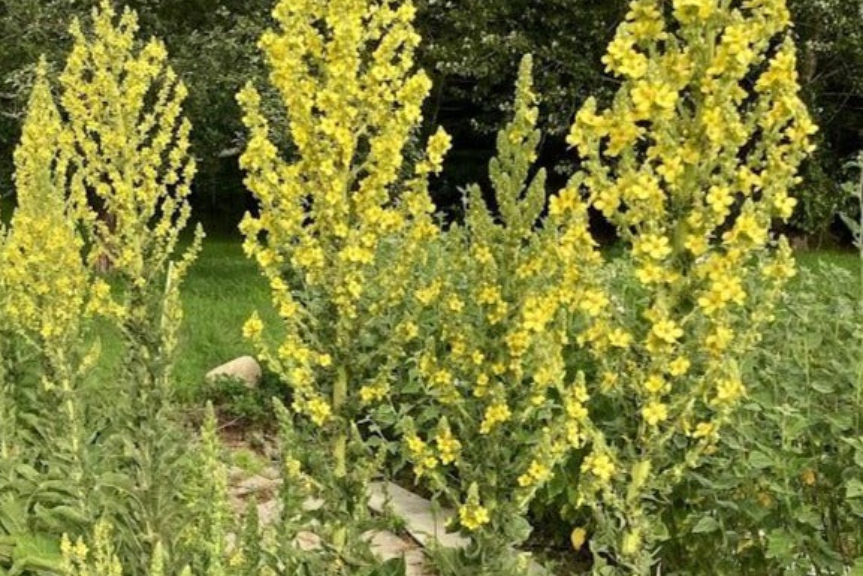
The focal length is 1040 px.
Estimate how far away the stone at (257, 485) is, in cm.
610.9
